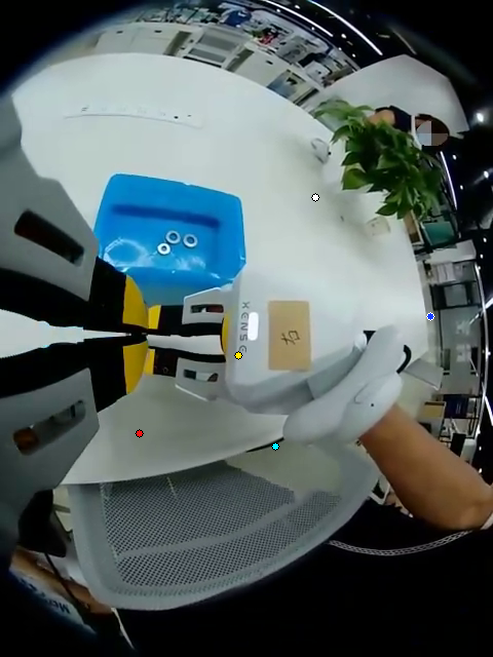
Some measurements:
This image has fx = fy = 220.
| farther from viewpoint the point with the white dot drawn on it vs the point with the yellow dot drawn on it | point with the white dot drawn on it |
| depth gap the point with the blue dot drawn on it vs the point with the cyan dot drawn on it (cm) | 363 |
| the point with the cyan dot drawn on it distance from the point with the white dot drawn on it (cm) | 56 |
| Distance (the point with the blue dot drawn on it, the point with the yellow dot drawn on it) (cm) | 610 |
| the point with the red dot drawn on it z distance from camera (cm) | 21 |
